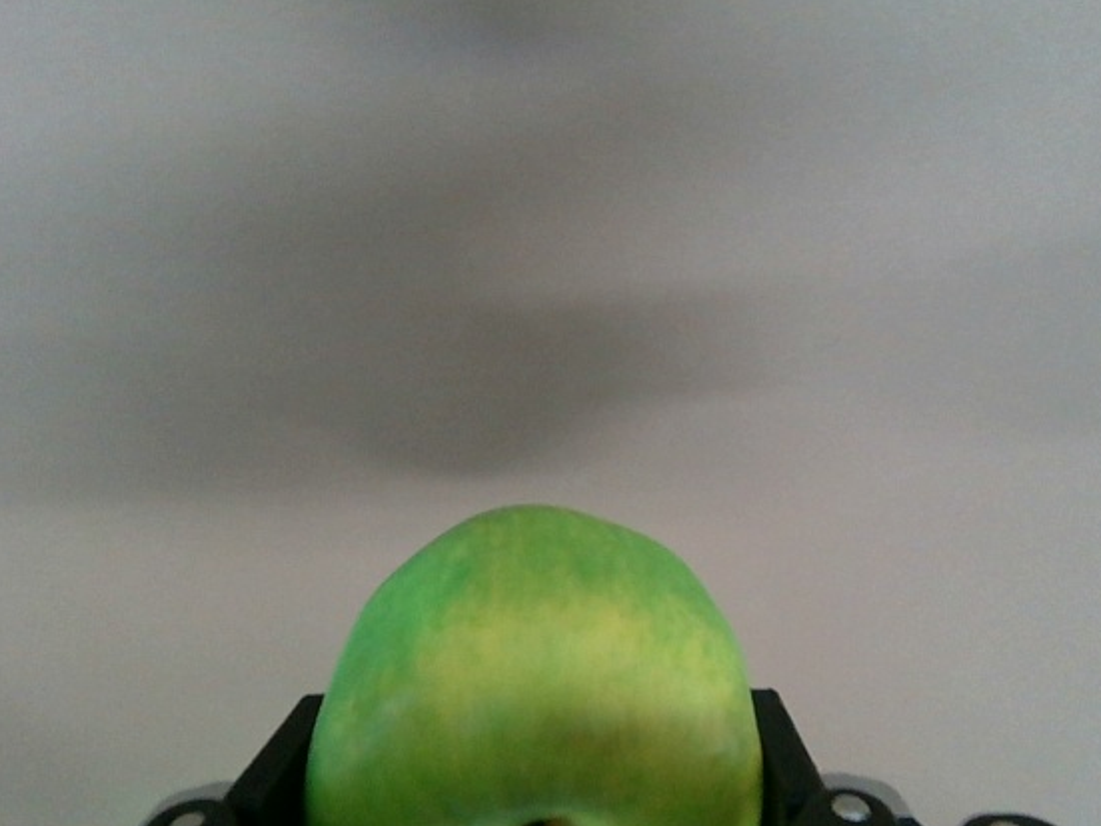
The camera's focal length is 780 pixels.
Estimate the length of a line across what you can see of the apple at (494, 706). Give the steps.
True size ≈ 6.7 cm
Edges: (322, 706), (752, 706)
Size in the image = 752 − 322 = 430 px
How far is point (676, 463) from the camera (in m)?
0.320
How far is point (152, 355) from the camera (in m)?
0.301
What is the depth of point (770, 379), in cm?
29.3
